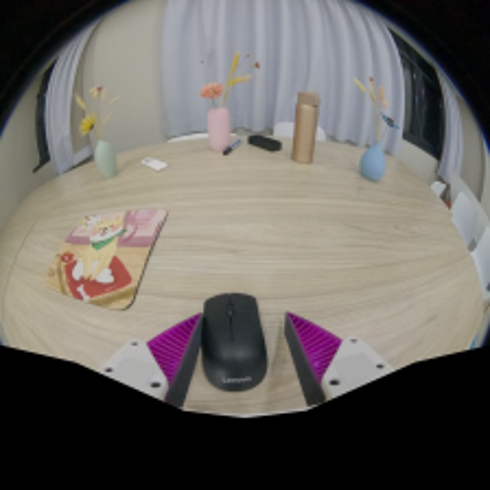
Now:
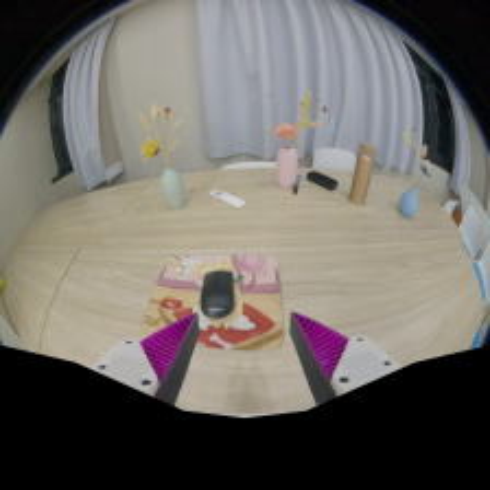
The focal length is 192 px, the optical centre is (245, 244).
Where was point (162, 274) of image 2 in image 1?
[72, 233]
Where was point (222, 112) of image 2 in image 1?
[179, 92]
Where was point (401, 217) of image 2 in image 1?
[362, 179]
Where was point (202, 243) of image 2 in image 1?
[110, 204]
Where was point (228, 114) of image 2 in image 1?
[186, 93]
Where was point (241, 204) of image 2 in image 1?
[162, 167]
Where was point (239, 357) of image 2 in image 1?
[91, 312]
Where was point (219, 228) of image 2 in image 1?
[131, 189]
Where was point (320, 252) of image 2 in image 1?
[224, 205]
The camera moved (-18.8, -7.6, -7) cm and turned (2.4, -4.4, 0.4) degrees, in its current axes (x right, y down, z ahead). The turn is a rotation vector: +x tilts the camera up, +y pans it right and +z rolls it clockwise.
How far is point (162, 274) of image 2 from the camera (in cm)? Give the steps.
Match in image 1: (72, 233)
Lens distortion: too large to triangulate
Depth ≈ 39.4 cm
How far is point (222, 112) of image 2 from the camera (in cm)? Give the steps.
Match in image 1: (179, 92)
Lens distortion: too large to triangulate
Depth ≈ 91.7 cm
